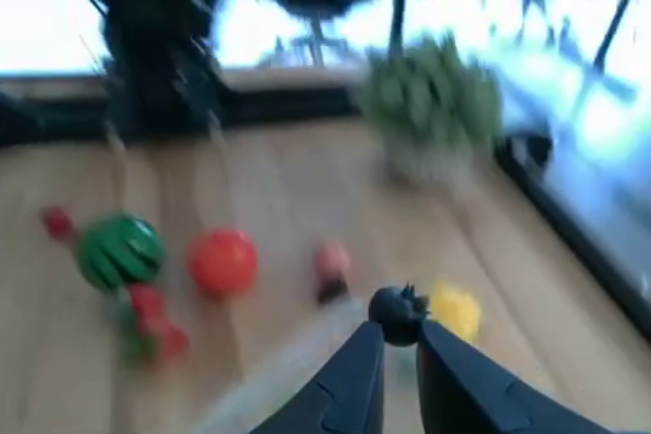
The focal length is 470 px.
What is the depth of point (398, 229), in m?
0.46
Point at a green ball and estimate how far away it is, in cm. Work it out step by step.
Position in the image: (118, 253)
Opposite edges: (109, 217), (128, 284)
Apparent size = sqrt((128 - 109)^2 + (284 - 217)^2) = 70 px
Real size ≈ 5.4 cm
Distance from the camera = focal length * real size / apparent size = 470 * 5.4 / 70 = 36.3 cm
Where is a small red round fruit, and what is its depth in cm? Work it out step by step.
Position in the image: (222, 251)
Opposite edges: (187, 263), (257, 263)
Apparent size = 257 - 187 = 70 px
Real size ≈ 5.4 cm
Distance from the camera = focal length * real size / apparent size = 470 * 5.4 / 70 = 36.3 cm
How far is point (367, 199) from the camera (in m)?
0.49
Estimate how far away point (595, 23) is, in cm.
295.5
